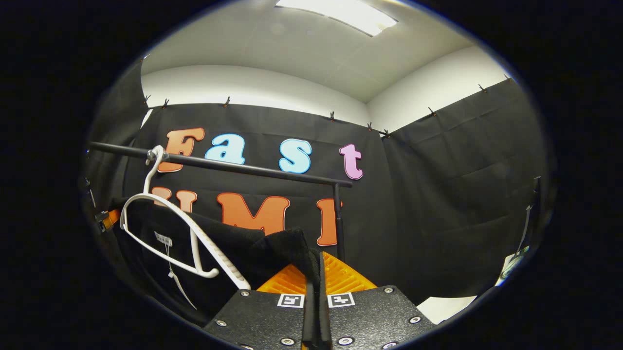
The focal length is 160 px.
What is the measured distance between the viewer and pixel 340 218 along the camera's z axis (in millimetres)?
391

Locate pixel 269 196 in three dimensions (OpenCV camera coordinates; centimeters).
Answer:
(-23.5, 11.1, 82.0)

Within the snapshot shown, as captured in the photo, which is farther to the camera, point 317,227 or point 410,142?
point 410,142

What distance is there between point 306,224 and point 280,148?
53.2 centimetres

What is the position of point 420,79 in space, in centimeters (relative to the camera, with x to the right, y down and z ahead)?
(131.8, -137.3, 116.8)

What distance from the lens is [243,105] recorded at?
2.981ft

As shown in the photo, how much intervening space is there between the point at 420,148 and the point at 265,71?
2024 millimetres

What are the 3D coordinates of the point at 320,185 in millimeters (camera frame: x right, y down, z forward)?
(48, 50, 943)

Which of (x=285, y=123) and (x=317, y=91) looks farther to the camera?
(x=317, y=91)

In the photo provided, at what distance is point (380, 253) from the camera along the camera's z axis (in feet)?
3.04

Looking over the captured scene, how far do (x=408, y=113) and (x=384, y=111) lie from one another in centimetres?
39.1

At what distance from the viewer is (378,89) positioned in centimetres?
173.9

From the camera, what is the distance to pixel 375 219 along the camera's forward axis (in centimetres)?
100.7

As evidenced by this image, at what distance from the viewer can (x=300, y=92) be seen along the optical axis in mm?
1621

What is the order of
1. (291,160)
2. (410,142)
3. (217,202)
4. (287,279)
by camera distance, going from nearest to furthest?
(287,279), (217,202), (291,160), (410,142)

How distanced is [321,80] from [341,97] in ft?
1.29

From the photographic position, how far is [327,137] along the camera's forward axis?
1.08 m

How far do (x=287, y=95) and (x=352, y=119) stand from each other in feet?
2.90

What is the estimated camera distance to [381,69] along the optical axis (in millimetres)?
1363

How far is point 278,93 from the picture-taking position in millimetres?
1487

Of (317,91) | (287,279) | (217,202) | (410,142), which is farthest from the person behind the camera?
(317,91)

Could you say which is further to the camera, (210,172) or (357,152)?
(357,152)

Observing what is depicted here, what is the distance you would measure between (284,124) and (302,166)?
1.163ft
